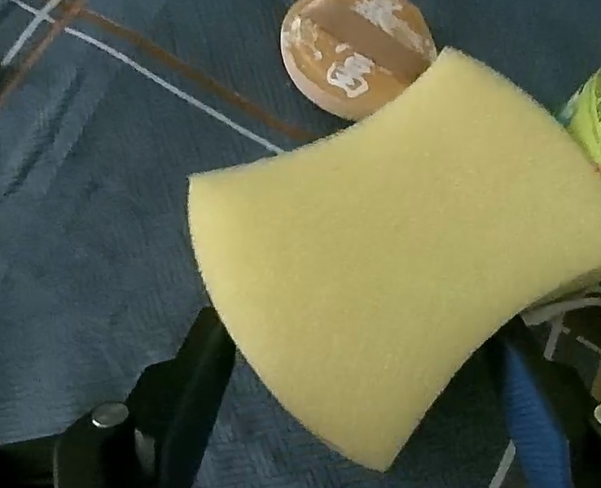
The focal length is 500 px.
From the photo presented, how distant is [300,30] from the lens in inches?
5.47

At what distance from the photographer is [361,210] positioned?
0.10 meters

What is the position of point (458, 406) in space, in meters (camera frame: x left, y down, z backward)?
(-0.043, 0.047, -0.131)

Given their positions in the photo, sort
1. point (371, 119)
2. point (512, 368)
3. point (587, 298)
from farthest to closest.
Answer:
point (587, 298) → point (371, 119) → point (512, 368)

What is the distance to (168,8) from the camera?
0.15 meters

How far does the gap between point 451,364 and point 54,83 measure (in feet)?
0.46

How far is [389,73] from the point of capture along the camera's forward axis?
0.14 metres

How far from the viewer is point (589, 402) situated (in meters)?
0.07

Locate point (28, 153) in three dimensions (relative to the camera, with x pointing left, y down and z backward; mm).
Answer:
(84, -25, -136)

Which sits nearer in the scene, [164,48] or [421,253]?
[421,253]

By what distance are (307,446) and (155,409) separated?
2.35 inches

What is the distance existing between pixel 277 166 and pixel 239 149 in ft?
0.12

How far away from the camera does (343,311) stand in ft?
0.32

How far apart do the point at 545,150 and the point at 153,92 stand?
0.11 metres

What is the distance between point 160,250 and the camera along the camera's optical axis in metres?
0.14

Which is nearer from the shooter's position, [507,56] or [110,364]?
[110,364]

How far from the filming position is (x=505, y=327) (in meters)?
0.10

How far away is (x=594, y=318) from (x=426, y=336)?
0.266ft

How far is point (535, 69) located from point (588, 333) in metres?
0.09

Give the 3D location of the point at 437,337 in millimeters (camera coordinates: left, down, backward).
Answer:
(-27, 19, -96)

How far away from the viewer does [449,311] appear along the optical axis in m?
0.10

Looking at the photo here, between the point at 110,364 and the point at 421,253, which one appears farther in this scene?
the point at 110,364

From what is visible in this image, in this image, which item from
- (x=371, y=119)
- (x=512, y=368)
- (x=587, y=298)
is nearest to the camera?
(x=512, y=368)
